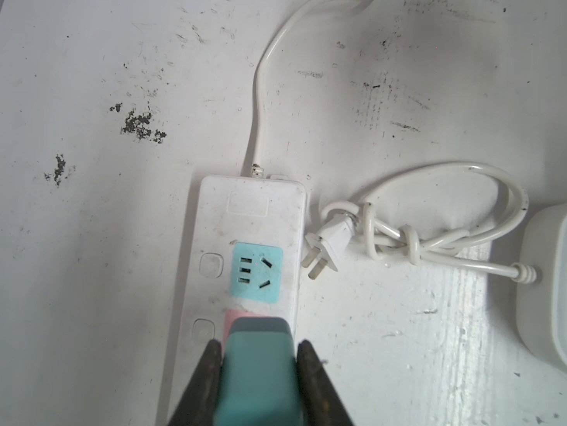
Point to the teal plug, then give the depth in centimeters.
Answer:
(256,381), 7.9 centimeters

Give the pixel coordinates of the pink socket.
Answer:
(235, 315)

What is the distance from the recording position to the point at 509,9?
0.701 feet

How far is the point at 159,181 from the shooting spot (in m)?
0.22

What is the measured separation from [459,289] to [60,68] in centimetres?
40.4

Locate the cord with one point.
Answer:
[260, 96]

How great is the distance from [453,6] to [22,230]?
1.392 ft

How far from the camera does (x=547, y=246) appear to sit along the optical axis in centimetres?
17.4

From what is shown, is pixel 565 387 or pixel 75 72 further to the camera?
pixel 75 72

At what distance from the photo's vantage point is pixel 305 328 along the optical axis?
0.654ft

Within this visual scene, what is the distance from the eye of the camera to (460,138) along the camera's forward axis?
0.676 ft

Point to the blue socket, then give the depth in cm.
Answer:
(256, 271), 17.7 cm

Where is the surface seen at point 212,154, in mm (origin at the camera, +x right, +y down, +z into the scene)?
(-63, -48, 221)

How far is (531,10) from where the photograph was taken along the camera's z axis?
0.21 m

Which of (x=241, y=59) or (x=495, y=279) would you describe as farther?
(x=241, y=59)

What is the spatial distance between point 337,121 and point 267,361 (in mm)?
179

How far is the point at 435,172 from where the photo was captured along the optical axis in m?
0.20

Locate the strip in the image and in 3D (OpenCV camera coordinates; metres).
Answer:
[247,224], at (-0.026, 0.007, 0.181)

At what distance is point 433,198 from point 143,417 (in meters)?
0.27

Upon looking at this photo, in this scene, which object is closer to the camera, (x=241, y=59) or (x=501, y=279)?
(x=501, y=279)

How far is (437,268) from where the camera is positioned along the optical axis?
0.20 meters

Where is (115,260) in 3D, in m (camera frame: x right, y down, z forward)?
(-0.149, 0.039, 0.217)
